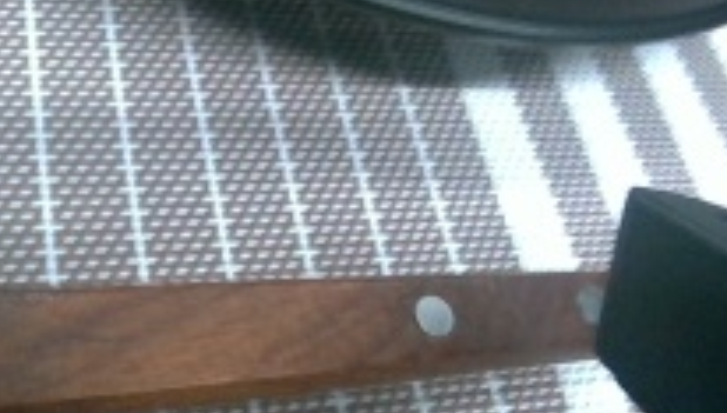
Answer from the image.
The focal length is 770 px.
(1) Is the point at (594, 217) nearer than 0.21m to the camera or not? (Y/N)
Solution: Y.
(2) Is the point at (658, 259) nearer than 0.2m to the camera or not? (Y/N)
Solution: Y.
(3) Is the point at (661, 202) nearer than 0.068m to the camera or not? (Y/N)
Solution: N.
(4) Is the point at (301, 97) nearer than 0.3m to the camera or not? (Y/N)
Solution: Y.
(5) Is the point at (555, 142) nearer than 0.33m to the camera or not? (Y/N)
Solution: Y.
